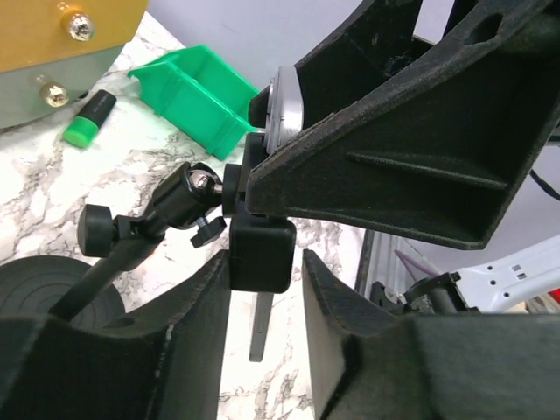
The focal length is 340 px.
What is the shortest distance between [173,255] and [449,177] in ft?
1.071

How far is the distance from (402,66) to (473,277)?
336mm

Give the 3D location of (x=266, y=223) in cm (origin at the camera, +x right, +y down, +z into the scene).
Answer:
(-0.6, 0.3, 12.6)

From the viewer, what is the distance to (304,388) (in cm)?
38.3

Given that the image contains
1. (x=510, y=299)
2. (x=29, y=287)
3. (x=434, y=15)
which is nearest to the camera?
(x=29, y=287)

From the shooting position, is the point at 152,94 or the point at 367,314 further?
the point at 152,94

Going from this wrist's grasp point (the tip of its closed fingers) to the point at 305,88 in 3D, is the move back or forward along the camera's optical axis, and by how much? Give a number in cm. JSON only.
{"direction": "forward", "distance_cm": 2.2}

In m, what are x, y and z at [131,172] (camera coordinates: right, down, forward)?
(-0.179, -0.049, 0.404)

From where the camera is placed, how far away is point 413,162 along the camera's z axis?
0.105 meters

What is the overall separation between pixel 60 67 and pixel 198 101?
0.573 ft

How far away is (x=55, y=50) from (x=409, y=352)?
363mm

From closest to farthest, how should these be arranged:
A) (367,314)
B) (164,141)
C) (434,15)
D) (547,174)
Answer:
(367,314)
(164,141)
(434,15)
(547,174)

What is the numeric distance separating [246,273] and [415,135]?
0.258 ft

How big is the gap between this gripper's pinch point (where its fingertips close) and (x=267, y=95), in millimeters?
80

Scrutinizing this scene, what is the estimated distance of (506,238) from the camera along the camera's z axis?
69.5 centimetres

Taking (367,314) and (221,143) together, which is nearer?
(367,314)

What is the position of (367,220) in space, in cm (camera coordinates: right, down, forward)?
(2.8, 0.2, 11.5)

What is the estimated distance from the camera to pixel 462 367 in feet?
0.100

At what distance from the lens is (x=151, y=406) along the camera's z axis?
6.4cm

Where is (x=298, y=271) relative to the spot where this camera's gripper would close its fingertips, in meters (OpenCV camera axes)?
(0.029, 0.063, 0.340)

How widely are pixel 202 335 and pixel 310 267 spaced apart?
44 millimetres

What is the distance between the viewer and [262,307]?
0.538ft

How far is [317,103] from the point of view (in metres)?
0.176

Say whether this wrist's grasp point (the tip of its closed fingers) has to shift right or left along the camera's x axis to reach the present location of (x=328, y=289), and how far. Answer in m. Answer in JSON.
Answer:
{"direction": "right", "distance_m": 0.020}

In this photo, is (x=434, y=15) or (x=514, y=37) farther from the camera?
(x=434, y=15)

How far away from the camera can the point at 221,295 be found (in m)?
0.122

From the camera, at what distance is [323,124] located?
0.104 metres
